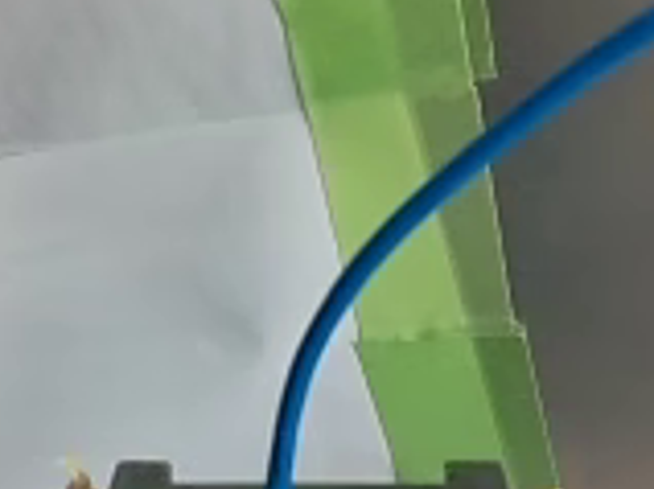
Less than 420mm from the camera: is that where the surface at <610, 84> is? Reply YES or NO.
YES
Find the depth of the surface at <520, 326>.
306mm
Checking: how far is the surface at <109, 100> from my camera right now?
299mm
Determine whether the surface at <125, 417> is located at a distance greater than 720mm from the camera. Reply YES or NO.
NO
